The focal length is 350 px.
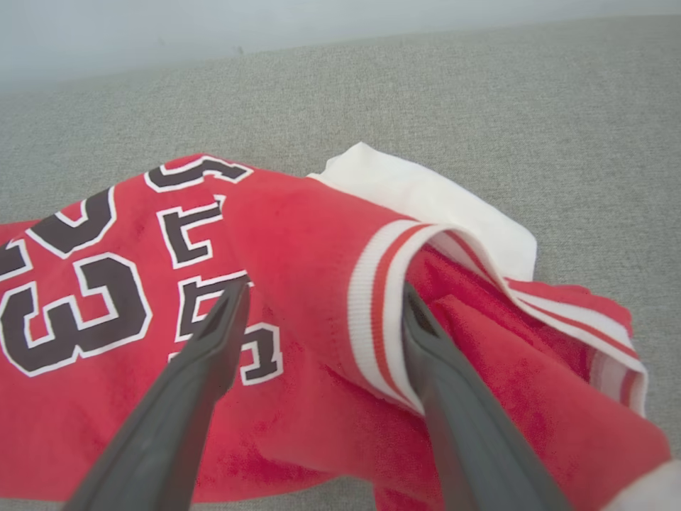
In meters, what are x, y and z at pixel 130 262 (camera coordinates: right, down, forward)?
(-0.102, 0.003, 0.165)

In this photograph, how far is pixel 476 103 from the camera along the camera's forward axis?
232 millimetres

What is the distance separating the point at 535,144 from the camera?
0.697 feet

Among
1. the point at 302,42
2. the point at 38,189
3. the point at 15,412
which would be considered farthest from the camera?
the point at 302,42

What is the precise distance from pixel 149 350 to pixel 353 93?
207 millimetres

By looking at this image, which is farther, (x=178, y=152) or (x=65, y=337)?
(x=178, y=152)

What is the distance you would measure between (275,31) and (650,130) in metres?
0.375

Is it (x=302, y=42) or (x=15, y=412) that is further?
(x=302, y=42)

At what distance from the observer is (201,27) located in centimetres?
40.4

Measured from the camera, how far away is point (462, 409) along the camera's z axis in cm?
6.7

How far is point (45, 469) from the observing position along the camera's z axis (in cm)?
15.0

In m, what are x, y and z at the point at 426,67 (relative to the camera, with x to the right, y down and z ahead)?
(0.061, -0.133, 0.255)

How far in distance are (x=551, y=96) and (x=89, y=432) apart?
1.062 ft

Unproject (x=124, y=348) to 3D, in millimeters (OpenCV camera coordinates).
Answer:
(-104, 45, 161)

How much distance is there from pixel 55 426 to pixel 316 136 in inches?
8.50

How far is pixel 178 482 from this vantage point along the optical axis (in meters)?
0.060

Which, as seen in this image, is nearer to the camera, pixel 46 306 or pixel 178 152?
pixel 46 306

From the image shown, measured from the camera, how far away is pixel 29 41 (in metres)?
0.404

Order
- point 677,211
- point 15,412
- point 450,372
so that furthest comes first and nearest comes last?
point 677,211 → point 15,412 → point 450,372

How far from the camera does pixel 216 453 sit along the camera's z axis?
0.471 feet

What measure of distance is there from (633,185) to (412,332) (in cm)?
18.9

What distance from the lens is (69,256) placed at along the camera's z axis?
0.539 ft

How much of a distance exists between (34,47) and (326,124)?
1.424 feet
